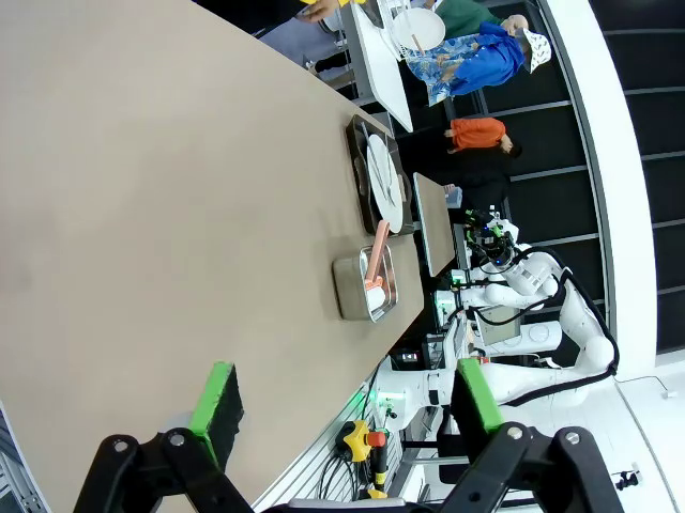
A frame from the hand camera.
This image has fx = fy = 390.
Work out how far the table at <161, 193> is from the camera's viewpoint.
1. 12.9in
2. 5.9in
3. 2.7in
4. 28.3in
1. 12.9in

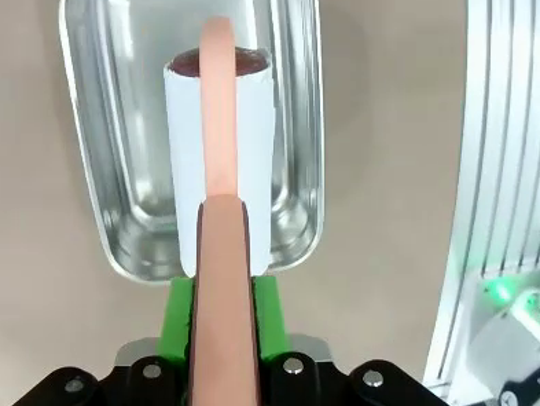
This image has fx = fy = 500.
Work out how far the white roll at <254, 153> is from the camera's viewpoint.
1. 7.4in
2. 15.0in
1. 7.4in

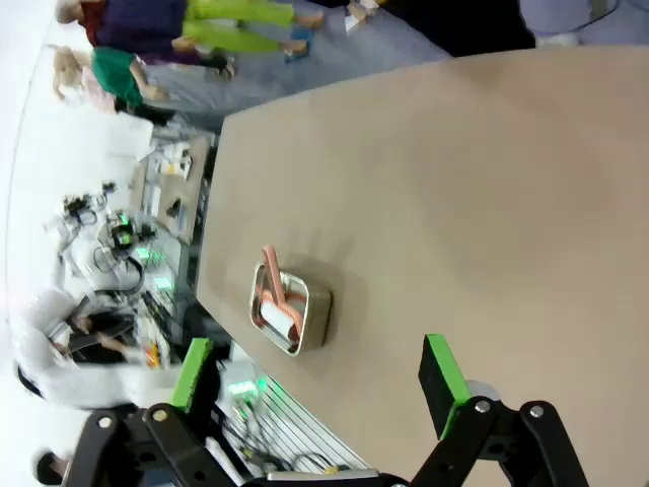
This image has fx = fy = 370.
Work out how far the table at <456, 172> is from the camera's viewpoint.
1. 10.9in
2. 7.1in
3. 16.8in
3. 16.8in

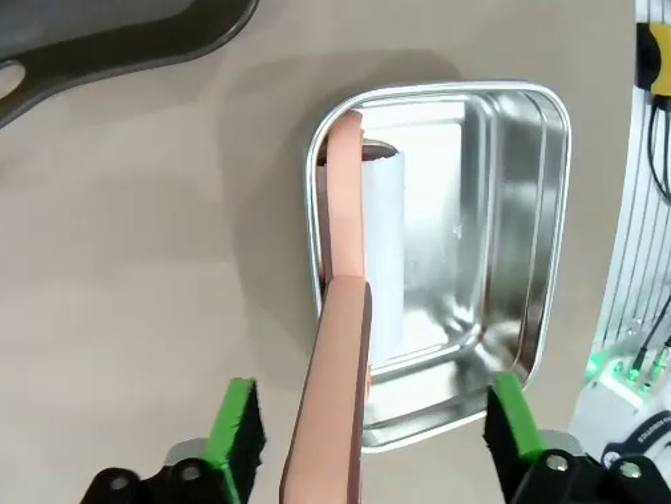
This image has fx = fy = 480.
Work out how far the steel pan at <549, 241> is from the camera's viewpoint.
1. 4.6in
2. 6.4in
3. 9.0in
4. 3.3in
3. 9.0in

